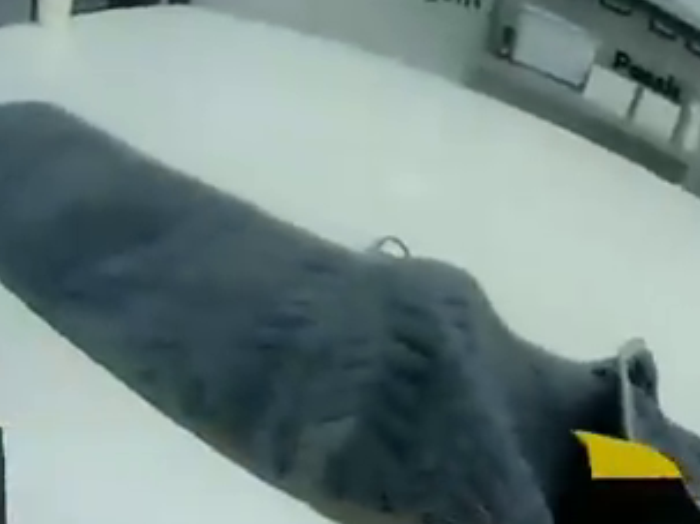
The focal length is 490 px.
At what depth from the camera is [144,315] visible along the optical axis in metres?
0.231

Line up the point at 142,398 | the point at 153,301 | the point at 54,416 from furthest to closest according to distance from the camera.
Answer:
the point at 153,301
the point at 142,398
the point at 54,416

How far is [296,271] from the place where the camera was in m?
0.296

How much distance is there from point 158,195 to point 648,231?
611 mm

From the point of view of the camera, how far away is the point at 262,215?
0.336 meters

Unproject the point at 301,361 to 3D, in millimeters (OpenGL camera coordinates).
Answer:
(-23, -50, -240)

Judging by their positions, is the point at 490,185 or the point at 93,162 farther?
the point at 490,185

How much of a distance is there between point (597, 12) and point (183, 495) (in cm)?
275.0

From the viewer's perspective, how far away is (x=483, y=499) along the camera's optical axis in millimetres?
187

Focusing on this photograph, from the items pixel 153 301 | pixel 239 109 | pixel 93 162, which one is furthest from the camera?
pixel 239 109

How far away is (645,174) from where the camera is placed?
2.875ft

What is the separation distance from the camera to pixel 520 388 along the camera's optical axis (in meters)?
0.263

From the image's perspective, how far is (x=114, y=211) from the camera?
29.2cm

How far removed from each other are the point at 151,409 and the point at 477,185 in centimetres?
42.2

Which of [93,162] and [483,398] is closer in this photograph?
[483,398]

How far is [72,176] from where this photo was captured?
1.008 feet

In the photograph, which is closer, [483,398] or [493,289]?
[483,398]

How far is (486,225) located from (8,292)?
391mm

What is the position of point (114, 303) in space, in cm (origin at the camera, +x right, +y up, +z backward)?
(-11.9, -2.3, -23.0)

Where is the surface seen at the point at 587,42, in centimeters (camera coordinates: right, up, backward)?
(112.7, 94.7, -188.9)

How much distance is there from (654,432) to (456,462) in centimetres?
12.8

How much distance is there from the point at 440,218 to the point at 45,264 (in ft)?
1.049

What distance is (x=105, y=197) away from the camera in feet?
0.988
